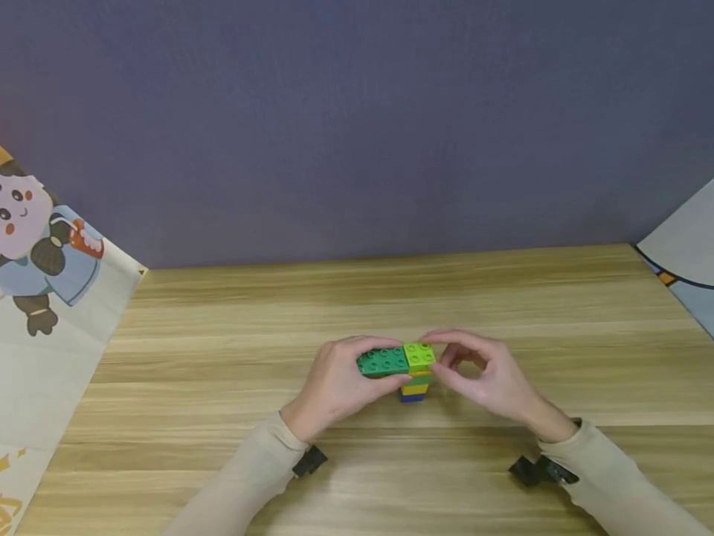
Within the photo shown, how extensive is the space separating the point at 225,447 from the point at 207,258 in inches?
16.23

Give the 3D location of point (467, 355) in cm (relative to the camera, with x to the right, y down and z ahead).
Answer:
(14.0, 12.5, 46.5)

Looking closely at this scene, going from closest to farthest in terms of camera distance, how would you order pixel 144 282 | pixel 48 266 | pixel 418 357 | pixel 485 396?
1. pixel 485 396
2. pixel 418 357
3. pixel 48 266
4. pixel 144 282

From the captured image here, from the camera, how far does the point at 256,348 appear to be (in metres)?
0.588

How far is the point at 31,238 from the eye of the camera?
46.0cm

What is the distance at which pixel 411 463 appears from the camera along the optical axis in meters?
0.469

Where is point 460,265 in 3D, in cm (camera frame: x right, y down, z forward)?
(19.7, -0.6, 69.7)

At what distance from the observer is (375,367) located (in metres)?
0.416

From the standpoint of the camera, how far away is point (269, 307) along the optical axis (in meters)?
0.645

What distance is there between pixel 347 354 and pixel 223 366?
0.288 meters

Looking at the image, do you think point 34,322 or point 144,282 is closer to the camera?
point 34,322

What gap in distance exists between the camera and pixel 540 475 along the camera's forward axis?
40.4 cm

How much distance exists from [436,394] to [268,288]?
36.4 centimetres

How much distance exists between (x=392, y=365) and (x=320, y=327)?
22.4cm

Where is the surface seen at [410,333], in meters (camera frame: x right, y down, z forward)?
(0.089, 0.124, 0.602)

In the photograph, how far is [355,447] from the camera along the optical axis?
486 mm

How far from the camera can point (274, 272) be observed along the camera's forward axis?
27.69 inches

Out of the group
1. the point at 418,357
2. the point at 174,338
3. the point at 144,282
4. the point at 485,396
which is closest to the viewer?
the point at 485,396

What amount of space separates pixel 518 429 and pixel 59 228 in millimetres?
776

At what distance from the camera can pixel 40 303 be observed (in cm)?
46.3

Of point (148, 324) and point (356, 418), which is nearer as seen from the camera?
point (356, 418)

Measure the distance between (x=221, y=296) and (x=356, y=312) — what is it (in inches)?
10.74

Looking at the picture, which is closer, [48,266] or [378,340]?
[378,340]
